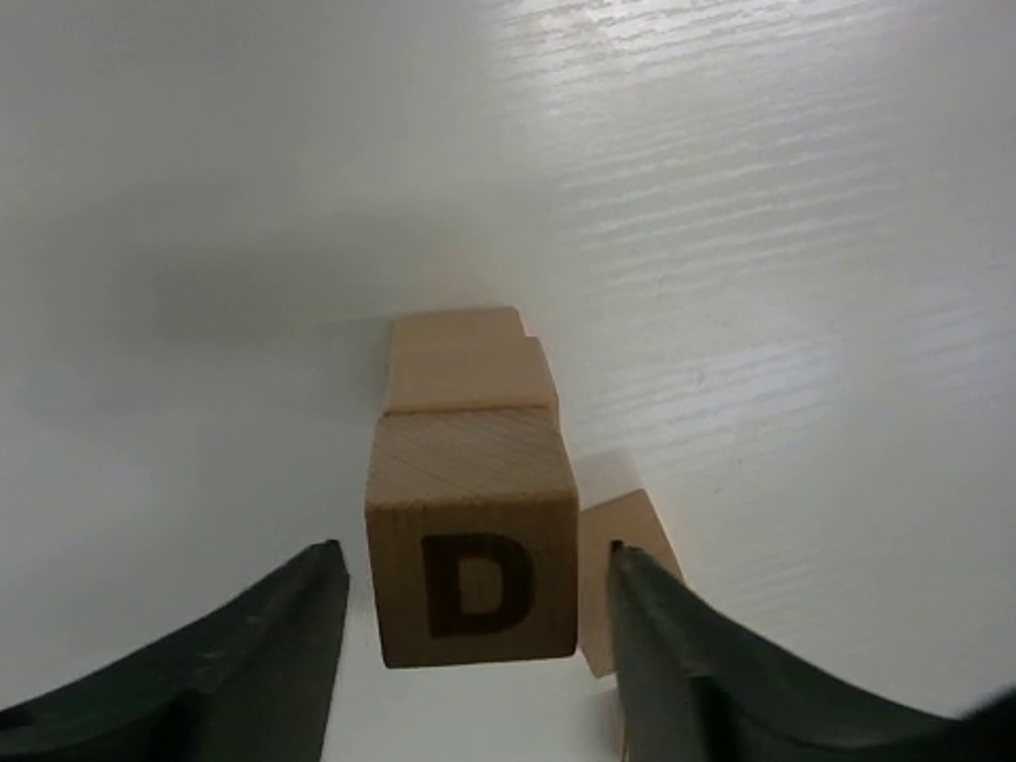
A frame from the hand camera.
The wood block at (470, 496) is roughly 2.9 cm across.
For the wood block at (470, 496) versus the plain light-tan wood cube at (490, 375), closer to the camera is the wood block.
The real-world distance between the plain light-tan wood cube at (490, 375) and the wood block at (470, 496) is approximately 4.2 cm.
